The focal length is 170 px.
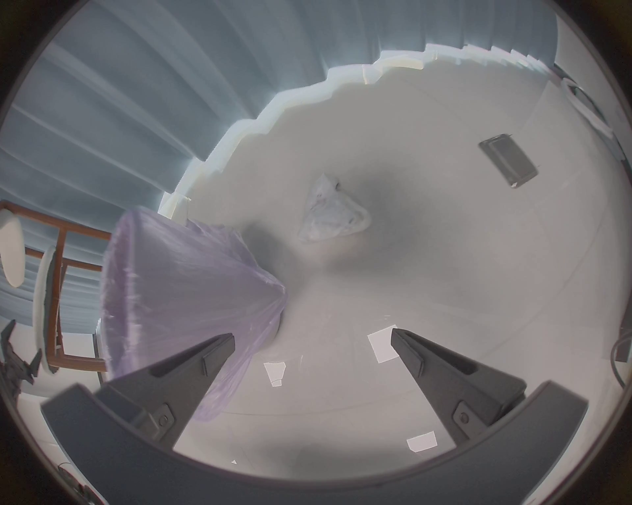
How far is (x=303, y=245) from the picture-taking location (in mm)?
312

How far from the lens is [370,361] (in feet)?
0.759

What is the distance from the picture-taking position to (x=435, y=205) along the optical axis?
243 millimetres

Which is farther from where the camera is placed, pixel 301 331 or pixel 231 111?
pixel 231 111

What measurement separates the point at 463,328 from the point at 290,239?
0.333 m

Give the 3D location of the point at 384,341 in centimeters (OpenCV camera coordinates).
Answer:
(10.6, 13.5, 23.1)

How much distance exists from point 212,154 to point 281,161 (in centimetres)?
30.8

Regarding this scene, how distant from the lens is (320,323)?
0.272 metres

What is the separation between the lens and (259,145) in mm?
433

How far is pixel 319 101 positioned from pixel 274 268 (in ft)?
1.584

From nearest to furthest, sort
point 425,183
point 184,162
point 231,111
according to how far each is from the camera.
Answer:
point 425,183 → point 231,111 → point 184,162

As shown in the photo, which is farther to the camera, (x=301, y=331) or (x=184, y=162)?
(x=184, y=162)

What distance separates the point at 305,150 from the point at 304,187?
0.110 metres

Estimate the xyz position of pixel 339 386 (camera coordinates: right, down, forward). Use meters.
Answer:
(0.040, 0.223, 0.237)

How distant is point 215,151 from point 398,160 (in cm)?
56.9

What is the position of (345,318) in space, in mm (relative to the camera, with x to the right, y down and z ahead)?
(48, 105, 260)

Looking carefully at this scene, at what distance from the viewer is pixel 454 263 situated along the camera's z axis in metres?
0.217

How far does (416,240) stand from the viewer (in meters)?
0.245

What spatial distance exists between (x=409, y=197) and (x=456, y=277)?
0.494 ft

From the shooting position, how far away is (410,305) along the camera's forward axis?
230 millimetres

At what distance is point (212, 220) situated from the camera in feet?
1.404

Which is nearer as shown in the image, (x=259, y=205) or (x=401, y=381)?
(x=401, y=381)

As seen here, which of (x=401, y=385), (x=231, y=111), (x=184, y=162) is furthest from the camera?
(x=184, y=162)
